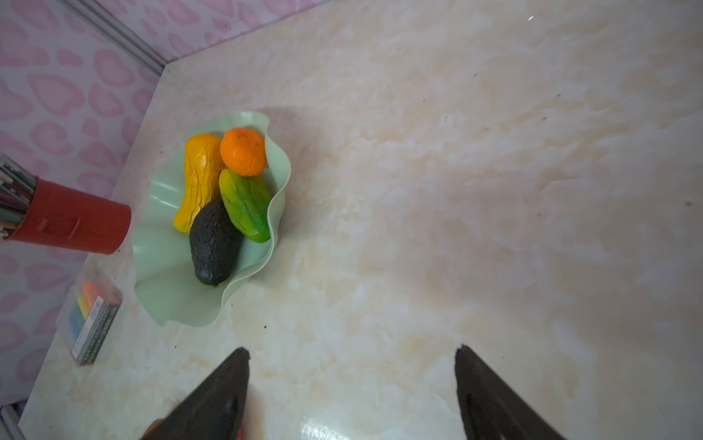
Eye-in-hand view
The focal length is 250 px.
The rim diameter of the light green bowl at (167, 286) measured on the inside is 21 cm.
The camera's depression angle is 60°.
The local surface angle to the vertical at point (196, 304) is 34°.
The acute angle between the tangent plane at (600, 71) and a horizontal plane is 0°.
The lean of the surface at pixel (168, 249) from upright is 35°.
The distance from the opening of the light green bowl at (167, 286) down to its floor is 6 cm.
